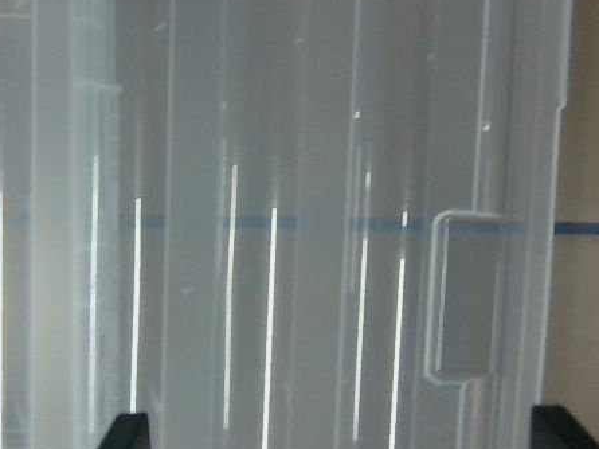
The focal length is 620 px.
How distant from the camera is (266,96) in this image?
465mm

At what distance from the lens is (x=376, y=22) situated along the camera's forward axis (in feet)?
1.535

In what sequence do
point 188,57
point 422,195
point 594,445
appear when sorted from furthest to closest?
point 422,195, point 188,57, point 594,445

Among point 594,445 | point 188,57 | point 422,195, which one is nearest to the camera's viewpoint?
point 594,445

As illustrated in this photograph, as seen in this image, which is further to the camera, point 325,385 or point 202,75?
point 325,385

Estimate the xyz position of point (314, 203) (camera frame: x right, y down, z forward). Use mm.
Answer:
(12, -16, 481)

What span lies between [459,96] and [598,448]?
0.391 metres

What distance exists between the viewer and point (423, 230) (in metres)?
0.494

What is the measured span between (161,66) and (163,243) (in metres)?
0.132

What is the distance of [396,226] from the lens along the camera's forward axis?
49.2 cm

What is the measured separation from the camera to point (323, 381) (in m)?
0.501

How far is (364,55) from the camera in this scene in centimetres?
47.0

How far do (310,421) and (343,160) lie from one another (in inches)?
8.23

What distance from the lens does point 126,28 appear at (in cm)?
44.6

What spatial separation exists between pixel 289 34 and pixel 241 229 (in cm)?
15.1

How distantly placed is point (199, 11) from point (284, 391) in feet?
0.979

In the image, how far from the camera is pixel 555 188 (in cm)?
50.3

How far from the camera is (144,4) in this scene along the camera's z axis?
1.460ft

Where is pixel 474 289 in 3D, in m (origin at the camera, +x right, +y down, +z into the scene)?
(0.141, 0.052, 0.506)

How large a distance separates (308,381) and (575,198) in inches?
10.24

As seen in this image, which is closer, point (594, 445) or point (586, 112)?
point (594, 445)

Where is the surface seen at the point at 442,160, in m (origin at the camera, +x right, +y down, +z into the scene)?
(0.112, -0.050, 0.489)
